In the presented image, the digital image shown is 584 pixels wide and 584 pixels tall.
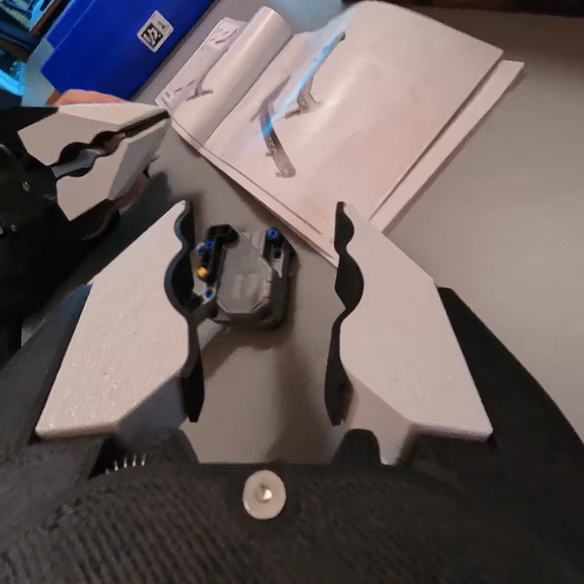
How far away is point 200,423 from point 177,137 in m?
0.27

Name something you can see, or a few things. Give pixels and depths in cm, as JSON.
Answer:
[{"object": "model", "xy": [243, 273], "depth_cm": 18.6}, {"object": "open instruction booklet", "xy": [348, 106], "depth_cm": 18.5}]

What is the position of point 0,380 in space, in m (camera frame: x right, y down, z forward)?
(-0.054, 0.016, 0.068)

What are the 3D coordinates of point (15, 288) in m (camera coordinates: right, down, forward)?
(-0.272, -0.006, 0.347)

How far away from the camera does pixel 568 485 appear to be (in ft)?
0.21

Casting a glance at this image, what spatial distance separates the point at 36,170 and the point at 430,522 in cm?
27.4

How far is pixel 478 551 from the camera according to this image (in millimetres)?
52

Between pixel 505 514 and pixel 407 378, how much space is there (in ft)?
0.07

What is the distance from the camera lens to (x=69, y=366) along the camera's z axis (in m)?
0.07

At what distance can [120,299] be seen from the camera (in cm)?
8.5

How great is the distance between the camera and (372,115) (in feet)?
0.60

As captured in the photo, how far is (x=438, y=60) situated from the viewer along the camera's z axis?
0.577 ft

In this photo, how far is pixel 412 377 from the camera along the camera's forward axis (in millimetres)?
74

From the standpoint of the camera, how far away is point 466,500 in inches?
2.22
